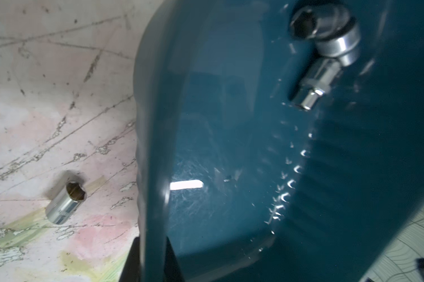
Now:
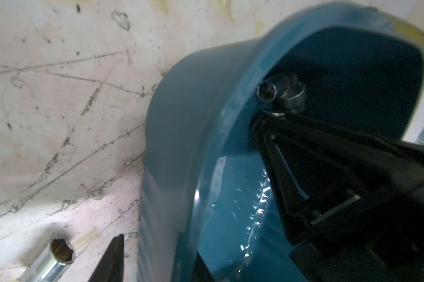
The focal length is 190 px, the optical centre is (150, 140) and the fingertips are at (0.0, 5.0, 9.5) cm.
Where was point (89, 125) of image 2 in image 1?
[91, 91]
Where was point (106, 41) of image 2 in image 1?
[103, 6]
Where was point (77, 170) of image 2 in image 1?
[84, 129]
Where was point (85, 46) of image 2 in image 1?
[82, 13]
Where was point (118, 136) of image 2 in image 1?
[119, 100]
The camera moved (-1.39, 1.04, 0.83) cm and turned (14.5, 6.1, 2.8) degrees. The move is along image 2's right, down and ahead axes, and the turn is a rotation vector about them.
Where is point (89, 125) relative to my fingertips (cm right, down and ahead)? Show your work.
In image 1: (91, 91)
Lens distortion: small
With the camera's turn undone = (91, 91) rotated by (-14.5, -6.1, -2.8) degrees = (69, 143)
Disparity in x = 69 − 89 = -20 px
Pixels from centre = 69 − 150 = -81 px
Depth = (focal length × move right − pixels from centre × move ahead) ÷ disparity = (190 × (-1.39) − (-81) × 0.83) ÷ (-20) = (-264.1 − (-67.23)) ÷ (-20) = -196.87 ÷ (-20) = 9.8 cm
Right of the camera = (x − centre x) × depth ÷ focal length = (89 − 150) × 9.8 ÷ 190 = -3.1 cm
Down from the camera = (y − centre y) × depth ÷ focal length = (125 − 140) × 9.8 ÷ 190 = -0.8 cm
From the fingertips = (right, down, depth) − fingertips = (-3.1, -0.8, 9.8) − (0.0, 5.0, 9.5) = (-3.1, -5.8, 0.3) cm
Is that point where the fingertips would close? no
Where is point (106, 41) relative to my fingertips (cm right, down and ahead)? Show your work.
In image 1: (103, 6)
Lens distortion: small
With the camera's turn undone = (103, 6) rotated by (-14.5, -6.1, -2.8) degrees = (84, 68)
Disparity in y = 68 − 41 = 27 px
Pixels from centre = 68 − 140 = -72 px
Depth = (focal length × move down − pixels from centre × move ahead) ÷ disparity = (190 × 1.04 − (-72) × 0.83) ÷ 27 = (197.6 − (-59.76)) ÷ 27 = 257.36 ÷ 27 = 9.5 cm
Right of the camera ≈ -2.2 cm
Down from the camera ≈ -4.7 cm
From the fingertips = (right, down, depth) − fingertips = (-2.2, -4.7, 9.5) − (0.0, 5.0, 9.5) = (-2.2, -9.7, 0.0) cm
Is that point where the fingertips would close? no
